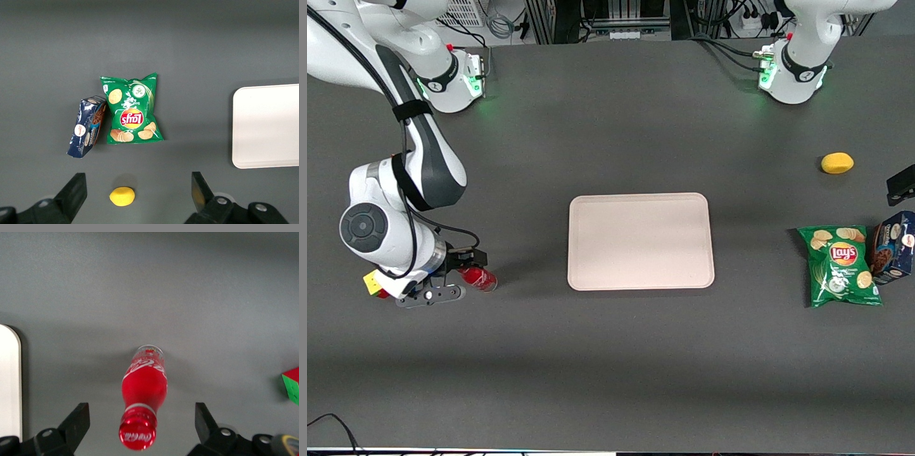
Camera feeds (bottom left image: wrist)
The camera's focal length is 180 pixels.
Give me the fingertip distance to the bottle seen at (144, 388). Roughly 0.019 m.
